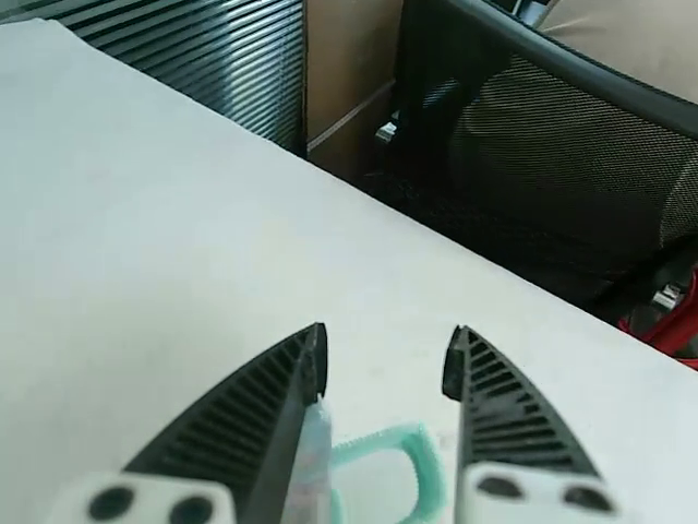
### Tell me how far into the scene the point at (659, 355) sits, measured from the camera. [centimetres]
Estimated at 46.2 centimetres.

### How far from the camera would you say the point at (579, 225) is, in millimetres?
Roughly 666 millimetres.

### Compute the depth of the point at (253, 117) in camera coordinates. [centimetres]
I'd say 113.2 centimetres.

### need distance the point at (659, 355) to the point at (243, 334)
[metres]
Roughly 0.381 metres in a straight line.

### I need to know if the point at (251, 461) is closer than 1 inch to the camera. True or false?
False

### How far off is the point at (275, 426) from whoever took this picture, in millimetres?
94 millimetres, roughly.

